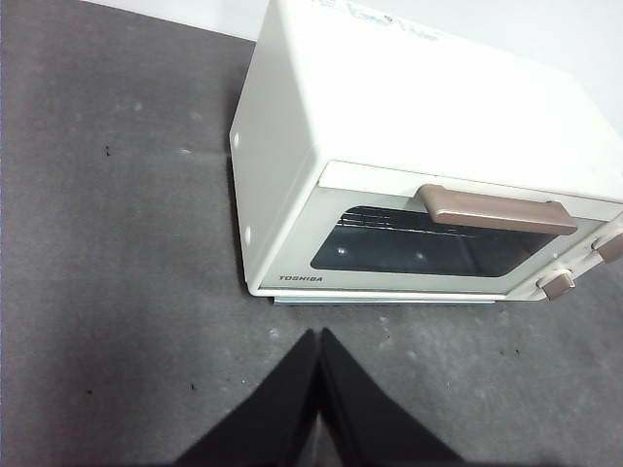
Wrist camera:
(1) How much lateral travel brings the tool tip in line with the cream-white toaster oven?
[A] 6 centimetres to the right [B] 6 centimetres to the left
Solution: A
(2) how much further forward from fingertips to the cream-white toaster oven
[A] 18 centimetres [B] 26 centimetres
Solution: A
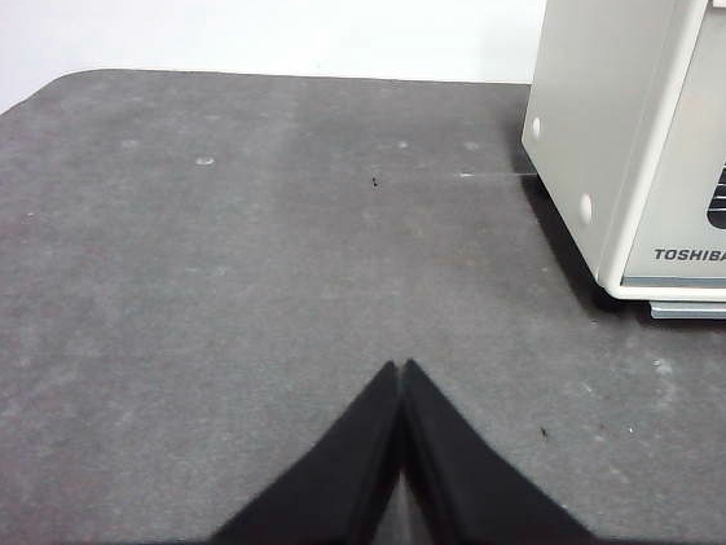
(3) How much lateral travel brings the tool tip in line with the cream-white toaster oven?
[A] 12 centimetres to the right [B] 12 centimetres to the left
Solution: A
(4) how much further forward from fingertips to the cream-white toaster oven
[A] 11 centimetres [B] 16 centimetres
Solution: B
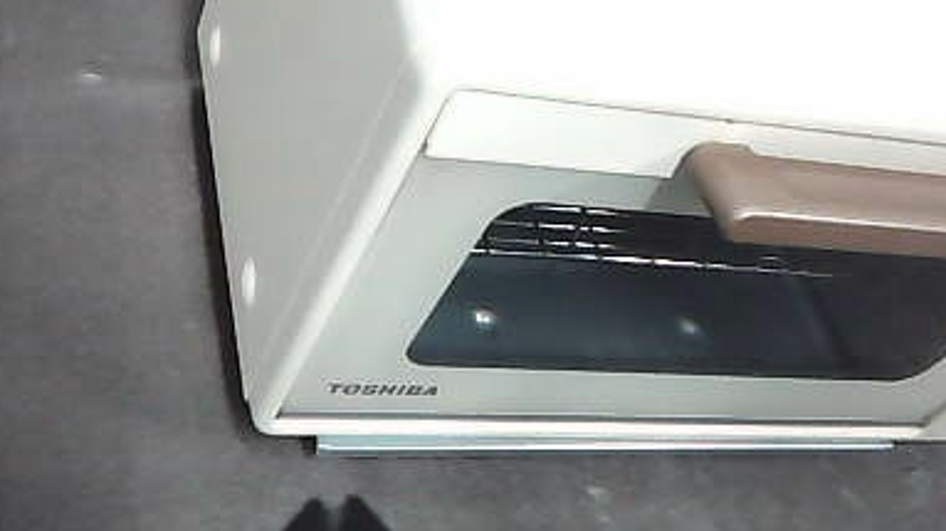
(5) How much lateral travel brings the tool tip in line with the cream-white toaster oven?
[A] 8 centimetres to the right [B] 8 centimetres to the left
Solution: A
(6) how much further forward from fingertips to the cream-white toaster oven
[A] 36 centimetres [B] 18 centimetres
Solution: B
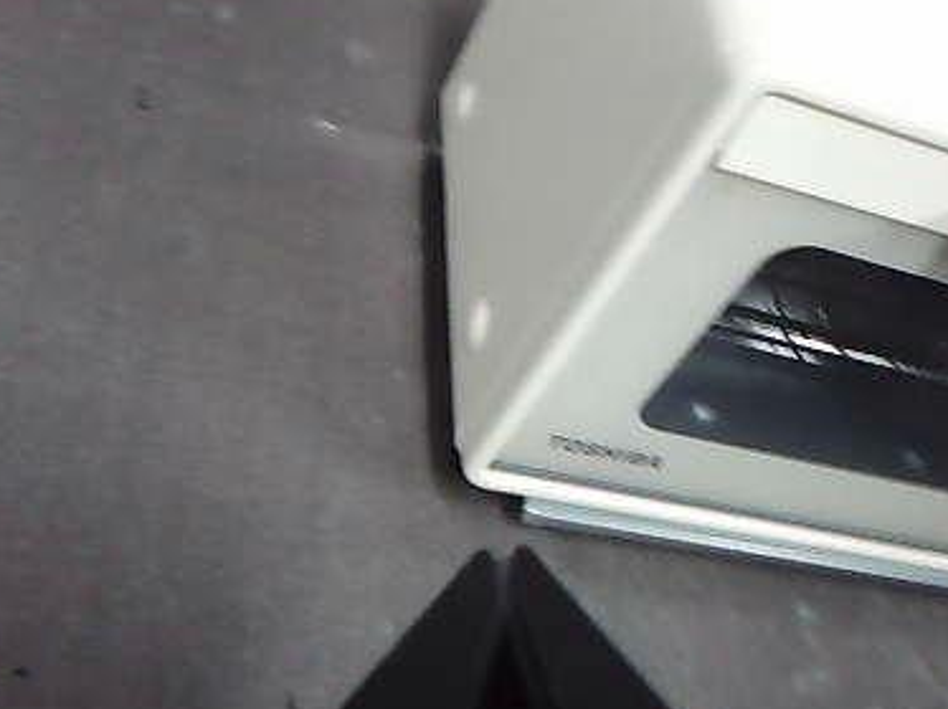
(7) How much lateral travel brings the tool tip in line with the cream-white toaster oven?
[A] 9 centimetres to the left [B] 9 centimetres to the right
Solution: B
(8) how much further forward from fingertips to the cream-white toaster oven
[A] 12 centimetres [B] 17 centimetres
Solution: B
